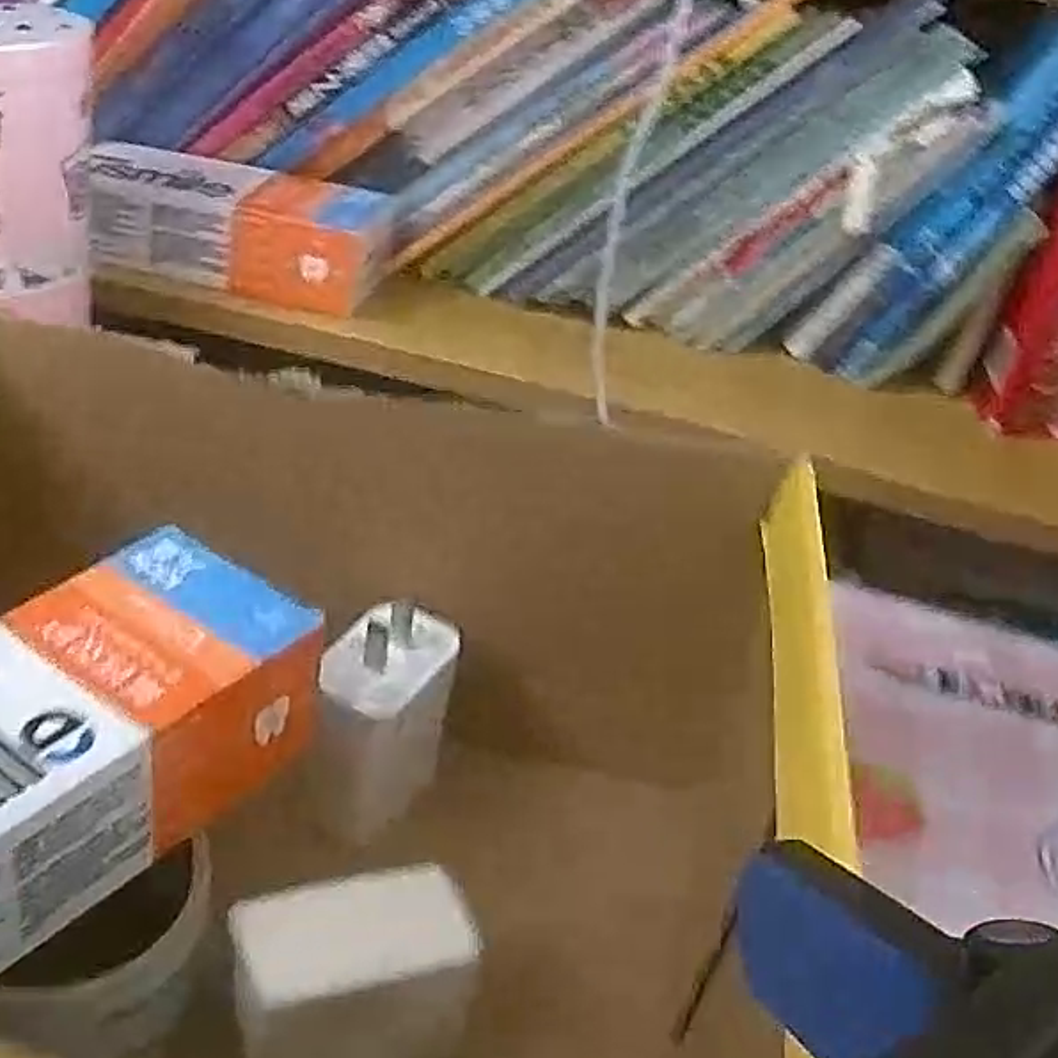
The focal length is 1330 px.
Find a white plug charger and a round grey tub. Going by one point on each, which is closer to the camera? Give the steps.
White plug charger: at (384, 718), depth ≈ 34.1 cm
Round grey tub: at (105, 957), depth ≈ 29.2 cm
Compare the depths: 29.2 < 34.1
Closer to the camera: round grey tub
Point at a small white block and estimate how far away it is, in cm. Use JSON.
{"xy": [355, 971], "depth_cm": 28.0}
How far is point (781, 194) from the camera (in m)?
0.530
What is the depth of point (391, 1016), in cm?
29.1
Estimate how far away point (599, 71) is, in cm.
53.2
